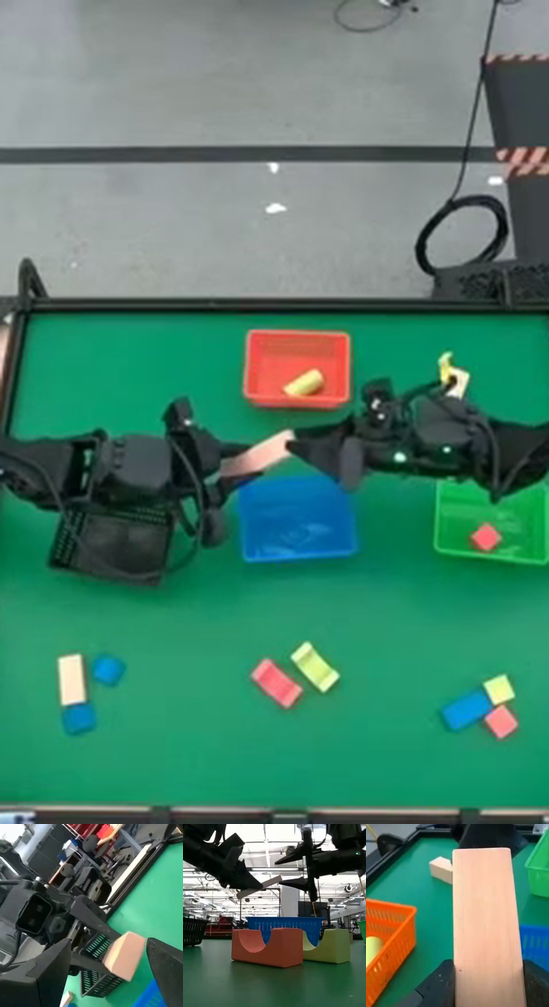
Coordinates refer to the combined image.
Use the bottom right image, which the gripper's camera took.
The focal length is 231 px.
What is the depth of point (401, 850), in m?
0.523
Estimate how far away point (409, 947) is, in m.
0.296
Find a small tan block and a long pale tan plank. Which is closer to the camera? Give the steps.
Small tan block: pixel (441, 869), depth ≈ 41.4 cm
Long pale tan plank: pixel (482, 927), depth ≈ 11.2 cm
Depths: 11.2 < 41.4
Closer to the camera: long pale tan plank
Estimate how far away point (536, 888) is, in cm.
35.4
